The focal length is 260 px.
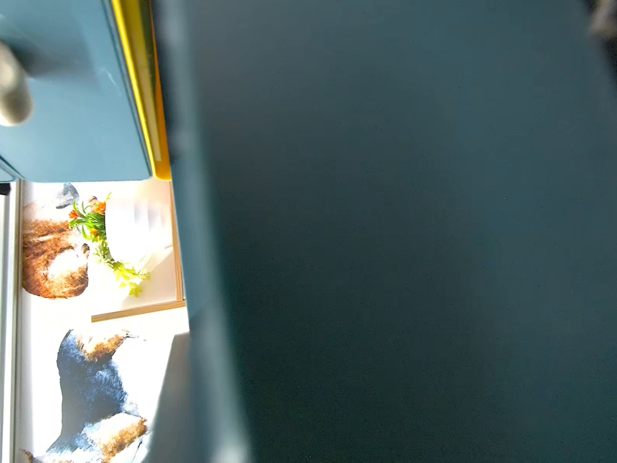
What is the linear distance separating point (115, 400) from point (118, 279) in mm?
248

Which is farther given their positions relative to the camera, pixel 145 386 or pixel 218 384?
pixel 145 386

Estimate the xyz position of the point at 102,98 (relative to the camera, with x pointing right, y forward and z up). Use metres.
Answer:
(-0.086, 0.098, 0.052)

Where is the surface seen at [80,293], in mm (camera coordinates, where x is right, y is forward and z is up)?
(-515, 518, -129)

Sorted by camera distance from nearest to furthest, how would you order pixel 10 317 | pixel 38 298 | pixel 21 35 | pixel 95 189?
pixel 21 35
pixel 10 317
pixel 38 298
pixel 95 189

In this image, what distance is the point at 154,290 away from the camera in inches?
22.79

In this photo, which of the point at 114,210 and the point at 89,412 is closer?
the point at 114,210

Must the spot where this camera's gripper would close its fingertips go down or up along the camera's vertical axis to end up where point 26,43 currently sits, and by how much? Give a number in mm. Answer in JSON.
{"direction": "up", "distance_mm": 108}

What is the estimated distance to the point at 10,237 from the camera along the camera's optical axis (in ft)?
1.536

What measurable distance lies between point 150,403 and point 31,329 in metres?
0.291

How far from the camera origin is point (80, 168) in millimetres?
139

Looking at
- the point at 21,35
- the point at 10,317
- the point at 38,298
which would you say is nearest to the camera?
the point at 21,35

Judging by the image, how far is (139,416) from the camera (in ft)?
1.748

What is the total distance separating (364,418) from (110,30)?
13.2 cm

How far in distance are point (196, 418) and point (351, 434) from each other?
0.050 m

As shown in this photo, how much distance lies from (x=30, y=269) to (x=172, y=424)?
0.667 m

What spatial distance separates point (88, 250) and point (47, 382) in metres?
0.265

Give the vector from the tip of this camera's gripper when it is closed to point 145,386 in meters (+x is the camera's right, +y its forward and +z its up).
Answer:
(-0.366, 0.454, -0.281)

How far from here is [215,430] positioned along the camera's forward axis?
7.2 centimetres

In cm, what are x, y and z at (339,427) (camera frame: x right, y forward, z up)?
(0.9, 7.8, -5.4)

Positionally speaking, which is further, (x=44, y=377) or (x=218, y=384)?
(x=44, y=377)

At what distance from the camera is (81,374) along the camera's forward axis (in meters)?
0.495

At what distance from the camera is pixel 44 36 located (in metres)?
0.072

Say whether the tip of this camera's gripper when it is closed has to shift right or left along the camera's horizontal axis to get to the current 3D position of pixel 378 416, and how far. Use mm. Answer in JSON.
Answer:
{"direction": "right", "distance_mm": 32}

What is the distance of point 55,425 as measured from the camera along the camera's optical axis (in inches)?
18.19

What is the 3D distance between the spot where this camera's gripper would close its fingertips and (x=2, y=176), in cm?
18.5

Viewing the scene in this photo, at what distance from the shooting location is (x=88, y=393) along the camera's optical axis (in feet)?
1.626
